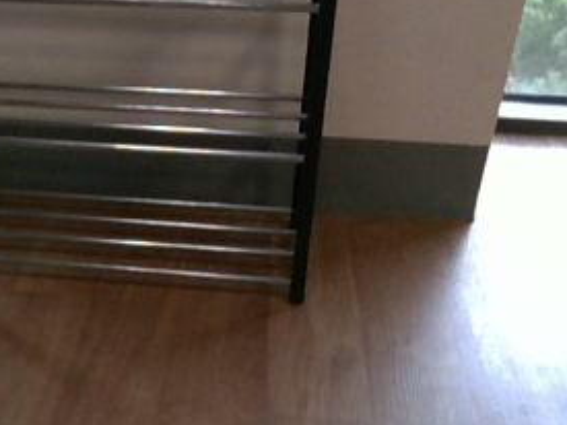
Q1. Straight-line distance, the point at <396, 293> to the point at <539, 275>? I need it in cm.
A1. Approx. 21.2 centimetres.

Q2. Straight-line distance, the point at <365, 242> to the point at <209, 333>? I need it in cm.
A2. Approx. 33.0 centimetres.

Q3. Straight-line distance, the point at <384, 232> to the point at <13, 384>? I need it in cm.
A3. Approx. 60.2 centimetres.

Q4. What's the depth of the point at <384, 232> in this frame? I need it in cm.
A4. Approx. 123.0 centimetres.

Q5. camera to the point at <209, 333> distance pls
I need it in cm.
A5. Approx. 95.5 centimetres.

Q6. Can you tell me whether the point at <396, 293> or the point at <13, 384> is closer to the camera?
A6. The point at <13, 384>.

